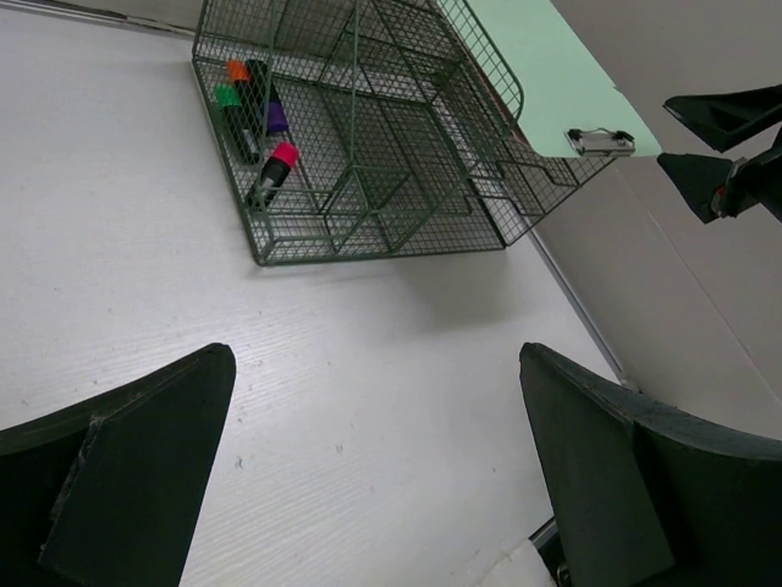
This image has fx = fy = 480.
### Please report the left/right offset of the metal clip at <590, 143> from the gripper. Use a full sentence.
Measured left/right from the fingertips, the metal clip at <590, 143> sits 7.8 inches to the right.

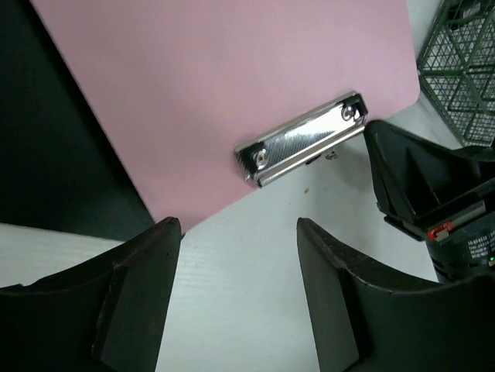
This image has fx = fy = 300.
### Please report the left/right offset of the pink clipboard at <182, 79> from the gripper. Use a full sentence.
Measured left/right from the fingertips, the pink clipboard sits 1.1 inches to the left.

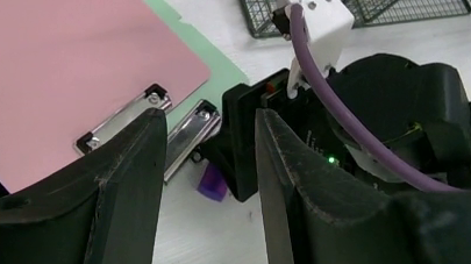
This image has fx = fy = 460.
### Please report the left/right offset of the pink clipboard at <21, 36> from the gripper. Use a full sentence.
Measured left/right from the fingertips, the pink clipboard sits 7.1 inches to the left.

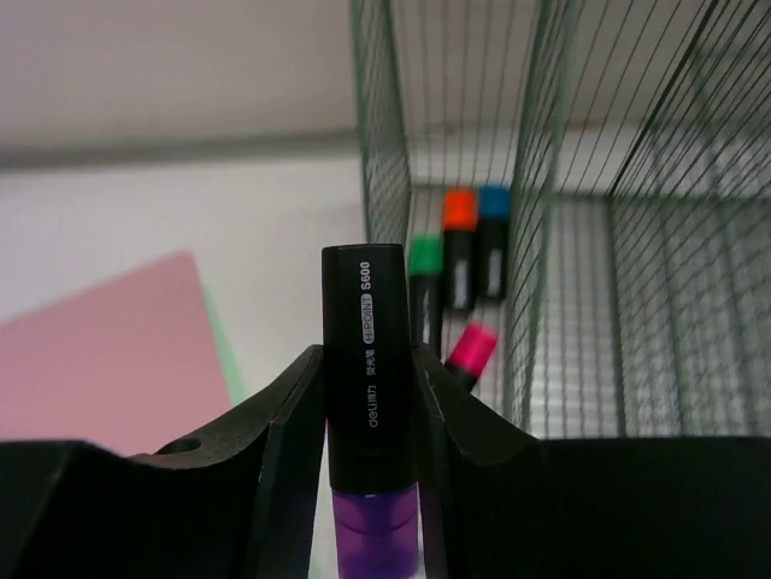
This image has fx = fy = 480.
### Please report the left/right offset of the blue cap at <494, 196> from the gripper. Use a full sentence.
Measured left/right from the fingertips, the blue cap at <494, 196> sits 3.8 inches to the right.

